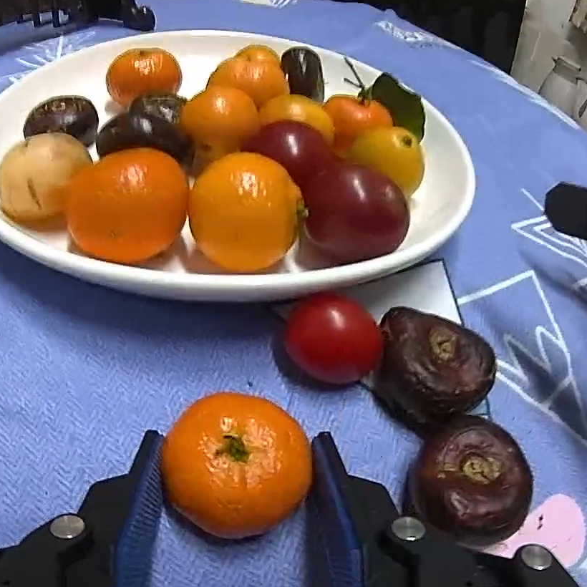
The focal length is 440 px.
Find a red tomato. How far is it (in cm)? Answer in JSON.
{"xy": [331, 337], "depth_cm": 13.0}
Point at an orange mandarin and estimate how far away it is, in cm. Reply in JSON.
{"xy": [237, 464], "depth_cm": 9.9}
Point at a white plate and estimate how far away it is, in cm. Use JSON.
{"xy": [447, 192], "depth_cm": 18.0}
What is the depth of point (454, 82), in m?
0.354
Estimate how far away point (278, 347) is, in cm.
15.3
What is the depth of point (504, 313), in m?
0.174
